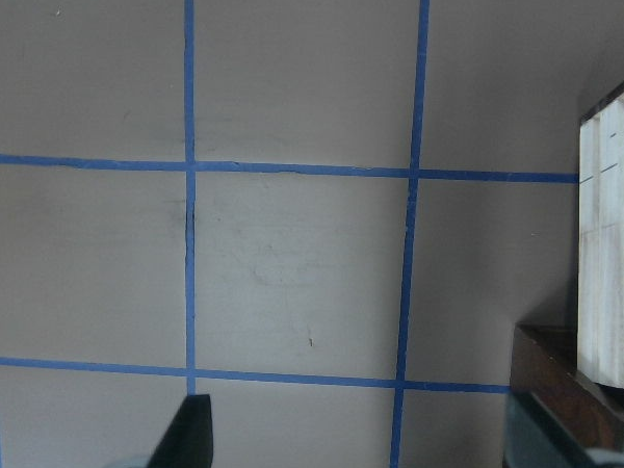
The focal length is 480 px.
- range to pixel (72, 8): 50.7 cm
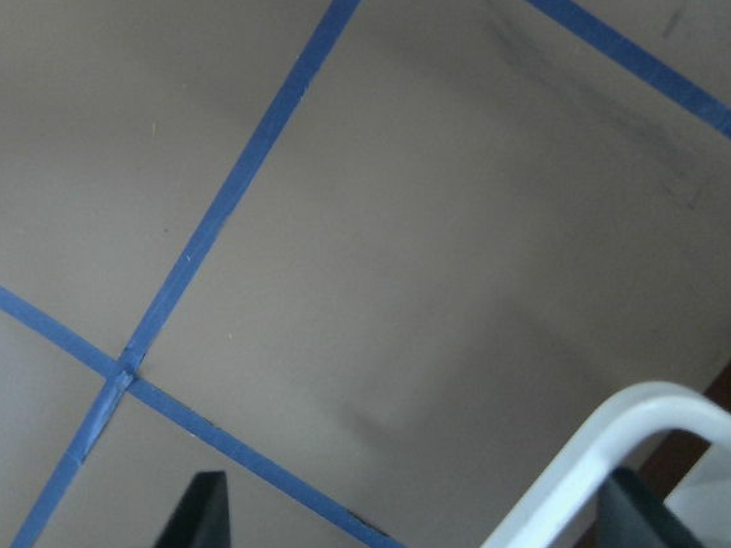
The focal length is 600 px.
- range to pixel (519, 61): 25.0 cm
